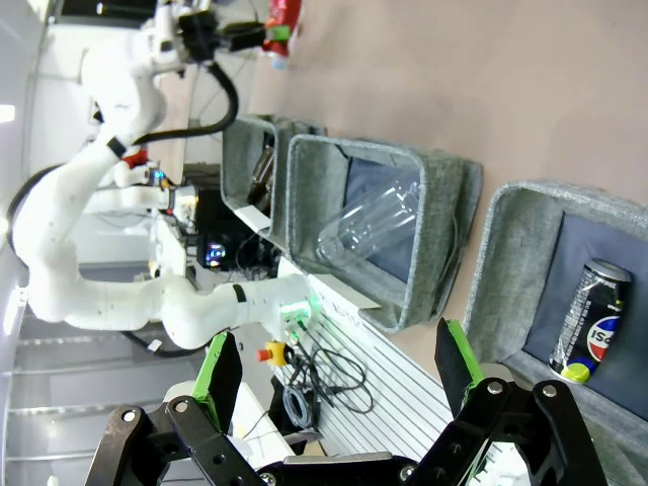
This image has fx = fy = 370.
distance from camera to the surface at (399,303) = 521 mm.
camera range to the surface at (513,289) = 364 mm.
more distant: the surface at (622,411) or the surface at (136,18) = The surface at (136,18).
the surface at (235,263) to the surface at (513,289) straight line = 2485 mm.
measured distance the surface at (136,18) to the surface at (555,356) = 6028 mm.
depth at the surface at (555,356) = 303 mm.
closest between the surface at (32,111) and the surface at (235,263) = The surface at (235,263).
